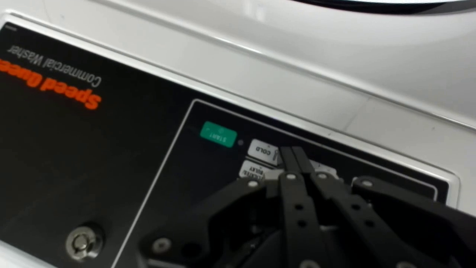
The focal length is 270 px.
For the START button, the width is 1.3 cm.
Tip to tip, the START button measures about 2.5 cm.
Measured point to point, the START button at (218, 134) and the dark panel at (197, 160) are 2.2 cm apart.
